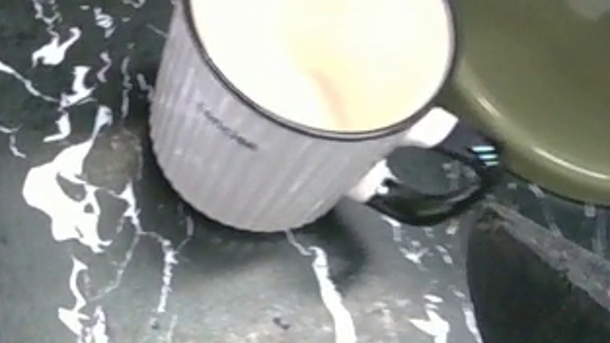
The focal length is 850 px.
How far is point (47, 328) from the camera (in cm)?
29.3
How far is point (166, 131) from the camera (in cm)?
29.9
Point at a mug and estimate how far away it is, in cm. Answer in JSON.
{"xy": [312, 36], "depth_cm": 25.4}
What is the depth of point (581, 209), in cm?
36.1
